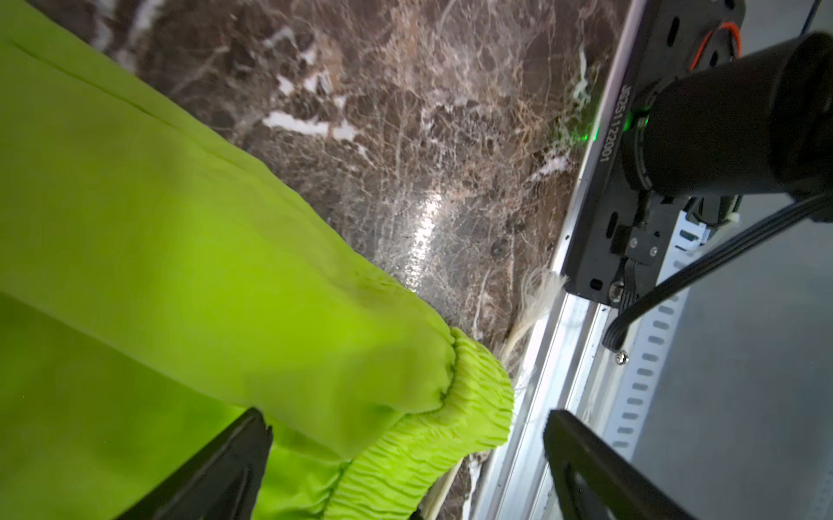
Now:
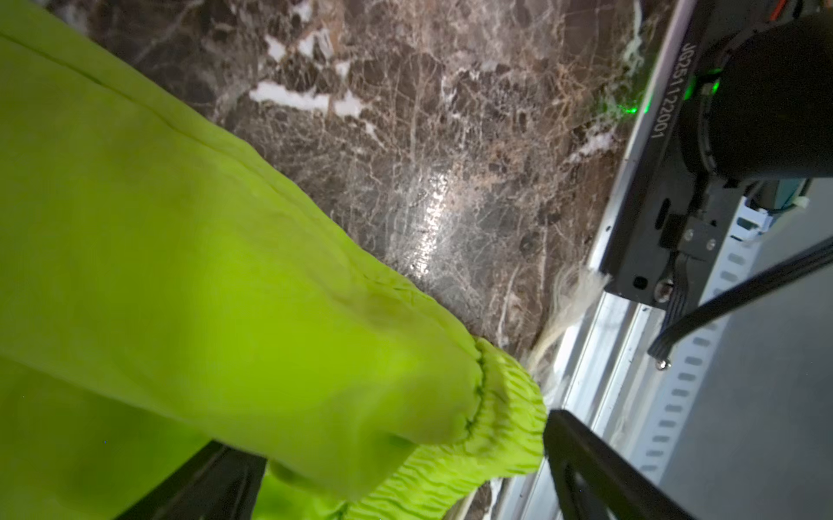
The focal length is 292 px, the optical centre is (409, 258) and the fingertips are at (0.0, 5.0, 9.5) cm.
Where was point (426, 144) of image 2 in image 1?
[409, 163]
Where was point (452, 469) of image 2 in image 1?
[432, 445]
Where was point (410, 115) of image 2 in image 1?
[396, 140]
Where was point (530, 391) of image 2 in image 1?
[499, 374]
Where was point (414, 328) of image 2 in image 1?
[397, 314]
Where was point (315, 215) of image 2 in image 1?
[315, 220]
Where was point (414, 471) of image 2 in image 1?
[398, 448]
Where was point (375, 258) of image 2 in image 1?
[365, 259]
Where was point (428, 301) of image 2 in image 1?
[410, 295]
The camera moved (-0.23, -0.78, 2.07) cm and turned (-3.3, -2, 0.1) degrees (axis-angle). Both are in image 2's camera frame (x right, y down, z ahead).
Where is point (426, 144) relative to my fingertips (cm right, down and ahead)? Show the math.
Same point in image 1: (409, 163)
Lens distortion: small
With the camera's turn undone = (409, 163) rotated by (3.3, 2, -0.1) degrees = (419, 144)
Shift in x = 419 - 426 = -7 px, too small to triangulate
Depth ≈ 12.1 cm
Right of the camera ≈ 0.7 cm
Down from the camera ≈ -4.5 cm
From the fingertips = (right, down, depth) - fingertips = (0.7, -4.5, 12.1) - (0.0, 5.0, 9.5) = (0.7, -9.5, 2.6) cm
Between the fingers? no
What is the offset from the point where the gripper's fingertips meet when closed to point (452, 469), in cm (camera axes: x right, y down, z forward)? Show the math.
Same point in image 1: (432, 445)
Lens distortion: small
With the camera's turn undone = (432, 445) rotated by (3.3, 2, -0.1) degrees = (442, 423)
Shift in y = 423 - 469 = -46 px
Pixels from centre = 423 - 258 = 165 px
Depth = (focal length * move down - pixels from centre * move ahead) / shift = (292 * (-0.78) - 165 * 2.07) / (-46) = (-227.76 - 341.55) / (-46) = -569.31 / (-46) = 12.4 cm
Right of the camera ≈ 1.8 cm
Down from the camera ≈ 8.4 cm
From the fingertips = (right, down, depth) - fingertips = (1.8, 8.4, 12.4) - (0.0, 5.0, 9.5) = (1.8, 3.4, 2.9) cm
Between the fingers? no
